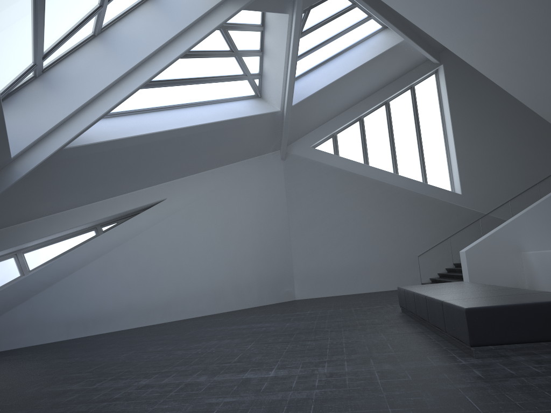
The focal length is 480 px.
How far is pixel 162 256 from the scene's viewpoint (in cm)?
1391

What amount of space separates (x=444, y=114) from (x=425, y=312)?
15.4 metres

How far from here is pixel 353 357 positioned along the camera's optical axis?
6.10 metres

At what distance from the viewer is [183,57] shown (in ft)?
44.8

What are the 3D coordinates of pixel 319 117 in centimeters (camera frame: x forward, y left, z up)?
(1931, -177, 360)

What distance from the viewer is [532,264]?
41.6 feet

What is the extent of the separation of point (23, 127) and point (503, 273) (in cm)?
1244

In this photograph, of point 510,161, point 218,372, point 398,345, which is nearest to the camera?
point 218,372

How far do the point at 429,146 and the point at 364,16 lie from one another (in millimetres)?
6400

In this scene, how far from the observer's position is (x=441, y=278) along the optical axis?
18.6m

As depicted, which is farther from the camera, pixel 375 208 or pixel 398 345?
pixel 375 208

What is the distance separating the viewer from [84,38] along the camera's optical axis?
10.5 meters

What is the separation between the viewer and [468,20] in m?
11.4

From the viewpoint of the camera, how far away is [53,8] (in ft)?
27.2

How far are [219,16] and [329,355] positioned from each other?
900 cm

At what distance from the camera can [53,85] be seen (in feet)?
33.8

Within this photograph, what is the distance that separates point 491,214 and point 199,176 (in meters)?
12.7

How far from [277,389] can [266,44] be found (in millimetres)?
13345

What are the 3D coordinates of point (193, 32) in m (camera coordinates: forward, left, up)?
(11.69, 2.01, 4.26)

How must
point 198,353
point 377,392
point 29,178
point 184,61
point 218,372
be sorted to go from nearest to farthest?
1. point 377,392
2. point 218,372
3. point 198,353
4. point 29,178
5. point 184,61

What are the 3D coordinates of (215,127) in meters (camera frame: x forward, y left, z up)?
(15.02, 1.89, 2.48)

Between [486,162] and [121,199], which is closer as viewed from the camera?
[121,199]

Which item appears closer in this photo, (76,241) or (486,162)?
(76,241)
